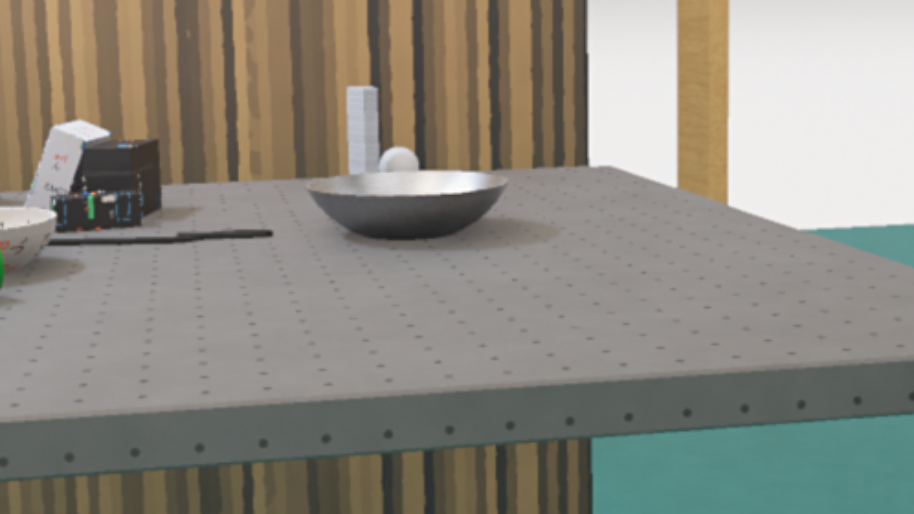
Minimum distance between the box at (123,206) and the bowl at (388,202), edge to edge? 15.8 centimeters
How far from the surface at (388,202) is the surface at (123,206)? 26.8 centimeters
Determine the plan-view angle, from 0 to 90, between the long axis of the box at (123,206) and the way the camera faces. 66°
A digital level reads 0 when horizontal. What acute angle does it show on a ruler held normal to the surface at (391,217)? 42°
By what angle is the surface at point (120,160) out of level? 89°
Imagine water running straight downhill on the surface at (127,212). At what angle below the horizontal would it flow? 90°
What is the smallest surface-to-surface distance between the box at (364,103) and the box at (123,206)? 24.5 centimeters
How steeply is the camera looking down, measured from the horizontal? 10°
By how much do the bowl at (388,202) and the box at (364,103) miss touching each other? 17.0 centimeters
